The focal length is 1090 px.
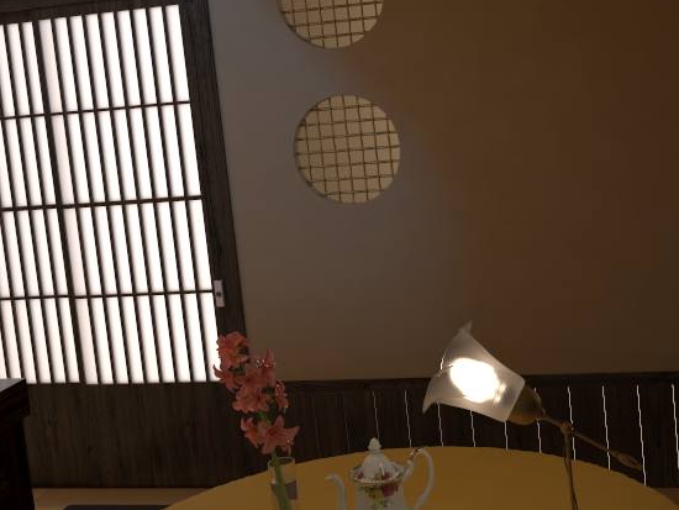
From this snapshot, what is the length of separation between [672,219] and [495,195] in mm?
642

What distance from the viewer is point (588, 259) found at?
3959 millimetres

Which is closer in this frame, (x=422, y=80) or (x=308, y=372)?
(x=422, y=80)

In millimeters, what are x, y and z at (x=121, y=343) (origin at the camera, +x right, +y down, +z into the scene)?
(-1253, 506, 6517)

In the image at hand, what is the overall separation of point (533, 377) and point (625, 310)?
16.9 inches

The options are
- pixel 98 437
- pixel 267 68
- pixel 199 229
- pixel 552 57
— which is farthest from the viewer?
pixel 199 229

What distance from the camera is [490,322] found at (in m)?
4.12

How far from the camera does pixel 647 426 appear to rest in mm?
4015

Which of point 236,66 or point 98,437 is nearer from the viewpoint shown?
point 236,66

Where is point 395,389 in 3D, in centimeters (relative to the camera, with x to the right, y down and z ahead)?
(22, 52, 428)

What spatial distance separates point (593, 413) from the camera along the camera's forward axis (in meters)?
4.07

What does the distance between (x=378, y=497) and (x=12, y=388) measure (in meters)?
1.09

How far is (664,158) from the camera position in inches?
150

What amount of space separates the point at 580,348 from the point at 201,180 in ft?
5.27

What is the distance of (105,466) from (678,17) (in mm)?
2943

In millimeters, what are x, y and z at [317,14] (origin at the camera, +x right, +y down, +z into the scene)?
(-116, -1269, 5715)

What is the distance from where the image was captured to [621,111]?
381 cm

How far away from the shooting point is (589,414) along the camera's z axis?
160 inches

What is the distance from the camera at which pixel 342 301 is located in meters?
4.28

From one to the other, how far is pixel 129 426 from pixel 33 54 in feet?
9.23

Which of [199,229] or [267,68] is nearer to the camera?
[267,68]

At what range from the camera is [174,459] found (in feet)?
15.3

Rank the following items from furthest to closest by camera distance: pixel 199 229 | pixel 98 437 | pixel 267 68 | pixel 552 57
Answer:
pixel 199 229
pixel 98 437
pixel 267 68
pixel 552 57
